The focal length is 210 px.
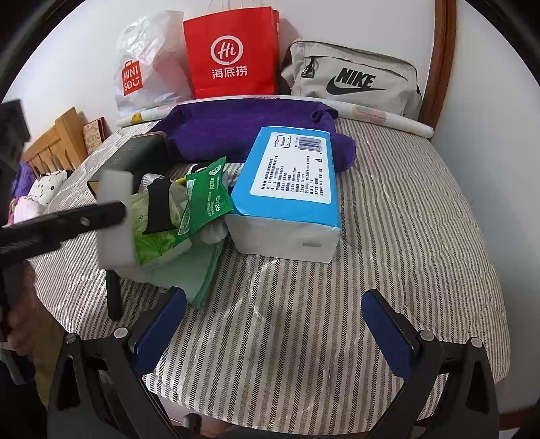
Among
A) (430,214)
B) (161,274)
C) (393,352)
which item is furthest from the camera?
(430,214)

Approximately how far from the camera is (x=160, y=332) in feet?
0.244

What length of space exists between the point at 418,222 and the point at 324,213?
0.170 meters

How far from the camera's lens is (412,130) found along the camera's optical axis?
384mm

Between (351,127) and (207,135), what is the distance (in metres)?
0.298

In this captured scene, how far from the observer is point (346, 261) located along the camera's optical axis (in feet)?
0.631

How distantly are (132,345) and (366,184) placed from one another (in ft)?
0.972

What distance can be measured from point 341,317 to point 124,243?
0.193 meters

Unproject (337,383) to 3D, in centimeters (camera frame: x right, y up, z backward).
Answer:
(5.0, -12.1, -12.6)

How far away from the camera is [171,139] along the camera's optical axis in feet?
0.894

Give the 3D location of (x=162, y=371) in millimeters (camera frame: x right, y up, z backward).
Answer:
(-95, -120, -127)

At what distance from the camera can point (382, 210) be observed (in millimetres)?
235

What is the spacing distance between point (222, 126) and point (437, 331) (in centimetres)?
46.9

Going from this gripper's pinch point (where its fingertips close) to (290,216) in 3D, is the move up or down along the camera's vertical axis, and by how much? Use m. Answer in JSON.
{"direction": "up", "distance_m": 0.046}

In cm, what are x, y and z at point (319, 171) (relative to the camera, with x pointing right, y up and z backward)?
(4.0, 5.3, -18.1)

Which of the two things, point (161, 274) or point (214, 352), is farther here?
point (161, 274)

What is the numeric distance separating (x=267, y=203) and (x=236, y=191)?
0.030m

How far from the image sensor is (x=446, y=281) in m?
0.172

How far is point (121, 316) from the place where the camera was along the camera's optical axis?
0.153 metres

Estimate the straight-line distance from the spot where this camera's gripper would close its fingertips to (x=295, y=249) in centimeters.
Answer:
5.3

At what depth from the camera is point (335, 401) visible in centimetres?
11.7

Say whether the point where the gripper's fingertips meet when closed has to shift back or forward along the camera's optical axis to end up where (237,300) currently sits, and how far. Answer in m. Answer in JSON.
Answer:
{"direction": "forward", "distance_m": 0.042}

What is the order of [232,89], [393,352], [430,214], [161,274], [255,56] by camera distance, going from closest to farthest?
1. [393,352]
2. [161,274]
3. [430,214]
4. [255,56]
5. [232,89]

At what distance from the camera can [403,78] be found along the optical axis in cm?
33.5

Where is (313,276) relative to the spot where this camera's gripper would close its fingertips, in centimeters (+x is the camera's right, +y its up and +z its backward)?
(3.4, -0.6, -5.5)

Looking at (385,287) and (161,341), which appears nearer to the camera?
(161,341)

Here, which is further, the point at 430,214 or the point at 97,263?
the point at 430,214
